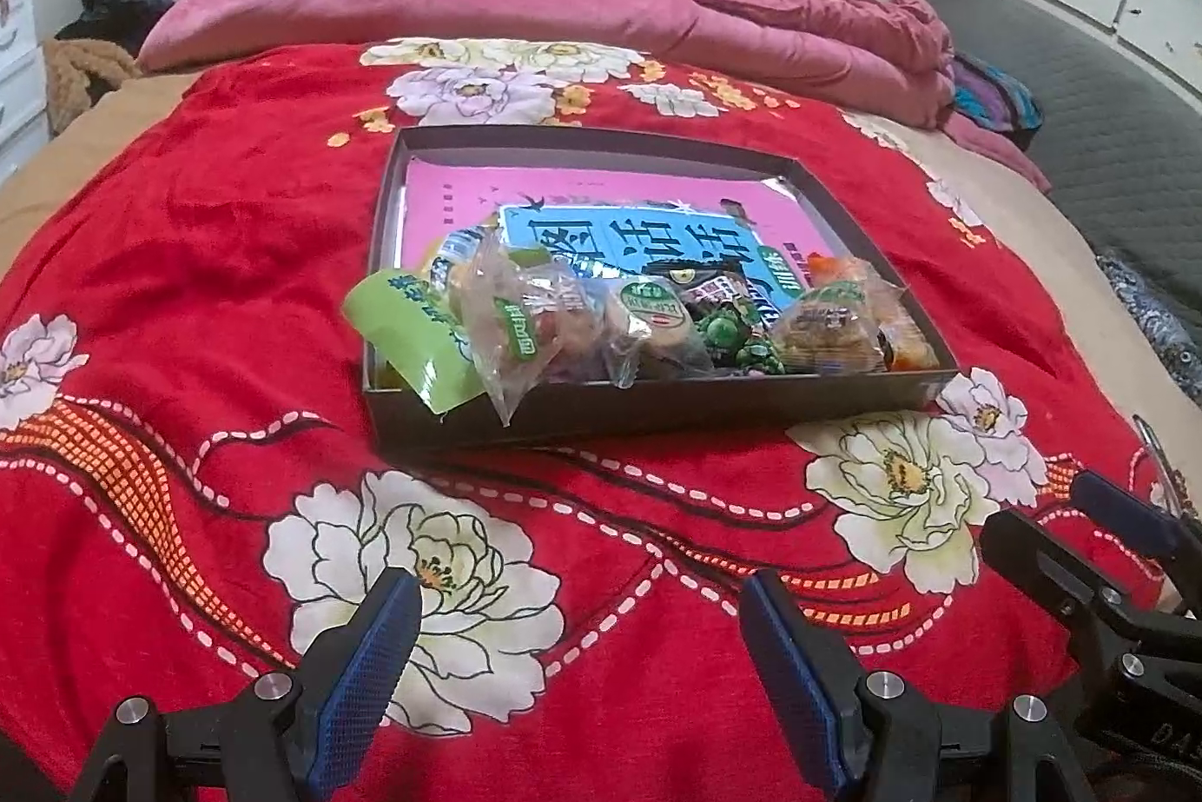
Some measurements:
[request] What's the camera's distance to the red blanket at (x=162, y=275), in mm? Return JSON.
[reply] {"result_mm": 223}
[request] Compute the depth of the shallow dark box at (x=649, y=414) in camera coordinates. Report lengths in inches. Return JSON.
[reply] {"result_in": 8.4}
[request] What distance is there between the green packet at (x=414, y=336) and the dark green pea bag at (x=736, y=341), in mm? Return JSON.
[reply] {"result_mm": 129}
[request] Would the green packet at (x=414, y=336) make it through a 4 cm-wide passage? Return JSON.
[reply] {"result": true}
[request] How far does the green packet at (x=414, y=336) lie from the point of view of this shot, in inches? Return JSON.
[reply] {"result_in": 7.1}
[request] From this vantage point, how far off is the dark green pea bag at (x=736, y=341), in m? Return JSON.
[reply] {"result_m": 0.217}
